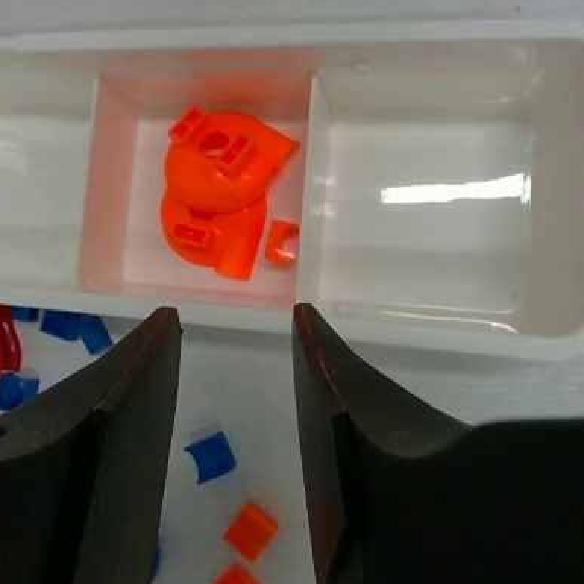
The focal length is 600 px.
When the white tray seen at [446, 187] is dragged toward the photo's centre, which side of it trails, right or left?
right
To tow the white tray seen at [446, 187] further from the centre of the photo, which side of it should the rope be tied to, right or left?
right
